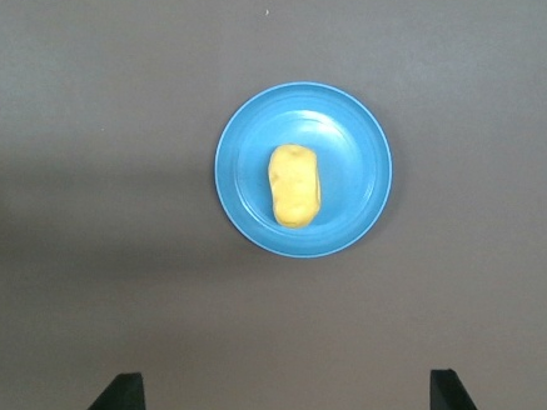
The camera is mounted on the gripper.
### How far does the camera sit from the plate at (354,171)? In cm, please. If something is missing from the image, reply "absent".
54.8

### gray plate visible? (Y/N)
N

